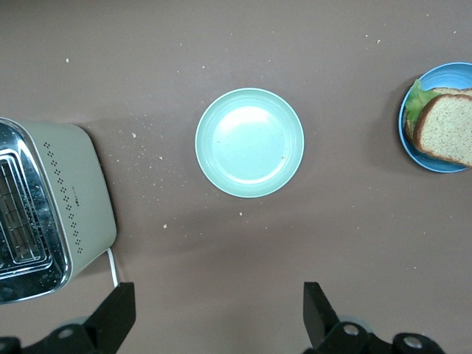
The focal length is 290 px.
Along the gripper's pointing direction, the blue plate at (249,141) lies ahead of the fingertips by 38.3cm.
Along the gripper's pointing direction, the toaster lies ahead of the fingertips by 21.6cm.
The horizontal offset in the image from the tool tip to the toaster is 23.3cm left.
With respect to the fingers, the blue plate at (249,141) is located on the right.
